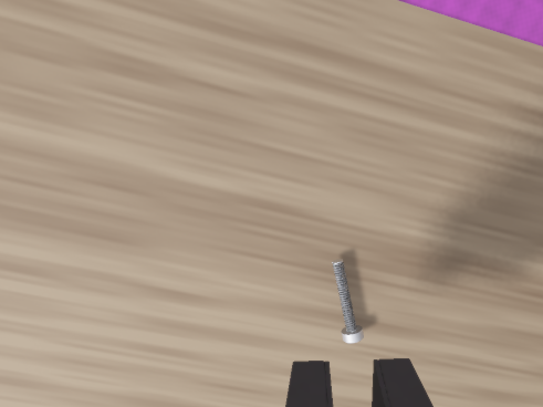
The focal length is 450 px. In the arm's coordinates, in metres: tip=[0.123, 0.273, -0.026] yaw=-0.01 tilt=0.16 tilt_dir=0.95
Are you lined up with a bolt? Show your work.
Bolt: at (346, 305)
Where the gripper would land: (324, 323)
Offset right in the picture ≈ 0.007 m
Offset up in the picture ≈ 0.009 m
Picture right, in the arm's axes = (cos(yaw), sin(yaw)) = (cos(-0.01), sin(-0.01)) = (1.000, -0.010)
Picture up, in the arm's axes = (-sin(yaw), cos(yaw)) = (0.010, 1.000)
Move = offset right · picture right + offset up · picture up = 0.007 · (1.000, -0.010) + 0.009 · (0.010, 1.000) = (0.007, 0.009) m
Target = tip + move = (0.123, 0.273) + (0.007, 0.009) = (0.130, 0.282) m
Distance to move = √(0.007² + 0.009²) = 0.011 m
Lined up (within 0.02 m)? 0.011 < 0.02, so yes
